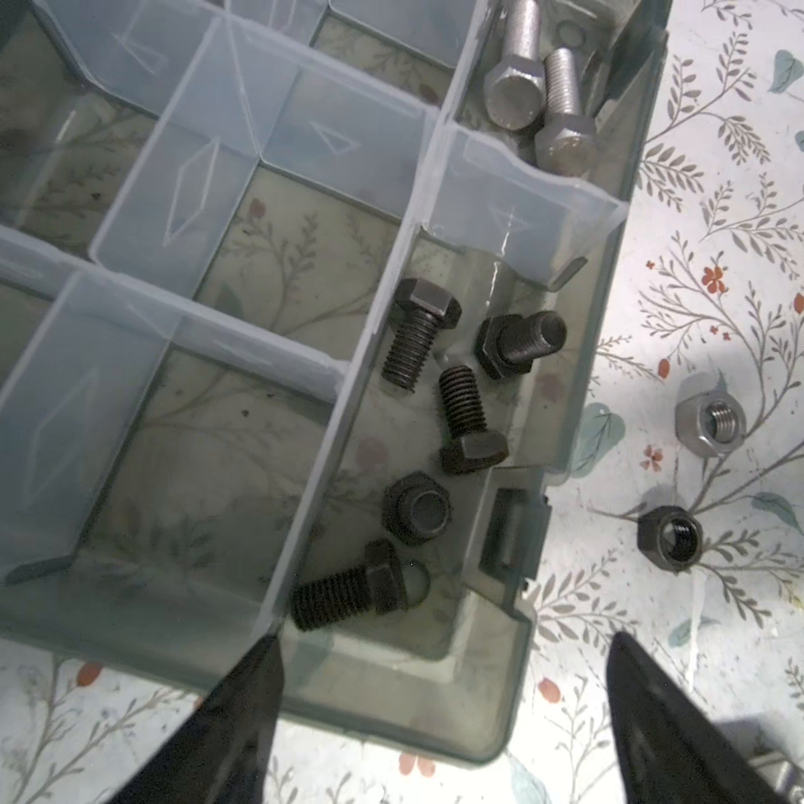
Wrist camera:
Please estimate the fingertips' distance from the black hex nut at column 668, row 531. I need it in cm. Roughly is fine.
12
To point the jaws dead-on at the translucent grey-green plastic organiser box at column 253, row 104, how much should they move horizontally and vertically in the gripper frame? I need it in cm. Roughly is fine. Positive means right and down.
(-6, -10)
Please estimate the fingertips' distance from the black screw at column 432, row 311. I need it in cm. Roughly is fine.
10
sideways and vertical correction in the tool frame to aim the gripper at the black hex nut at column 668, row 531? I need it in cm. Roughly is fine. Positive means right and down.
(9, 4)
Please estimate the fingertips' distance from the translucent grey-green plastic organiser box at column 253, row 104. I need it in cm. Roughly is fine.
16
